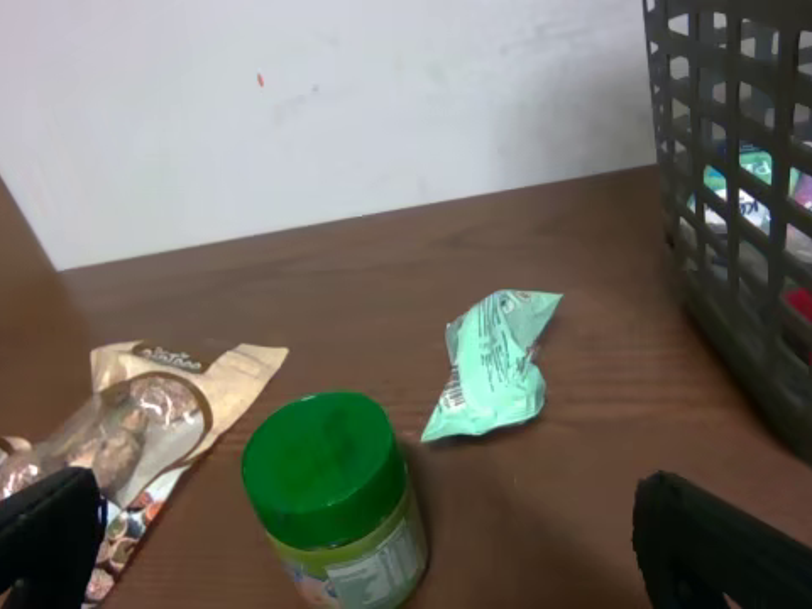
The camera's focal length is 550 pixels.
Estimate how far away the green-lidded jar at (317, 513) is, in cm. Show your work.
True span ≈ 5.9 cm
Opposite edges: (268, 531), (408, 481)
Apparent span = sqrt((408 - 268)^2 + (531 - 481)^2) = 149 px
Distance = focal length * true span / apparent span = 550 * 5.9 / 149 = 21.8 cm
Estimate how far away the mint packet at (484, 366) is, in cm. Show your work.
True span ≈ 4.9 cm
Opposite edges: (451, 361), (541, 375)
Apparent span = sqrt((541 - 451)^2 + (375 - 361)^2) = 91 px
Distance = focal length * true span / apparent span = 550 * 4.9 / 91 = 29.6 cm
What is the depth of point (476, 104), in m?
0.556
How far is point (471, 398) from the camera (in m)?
0.295
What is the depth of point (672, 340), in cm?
34.7
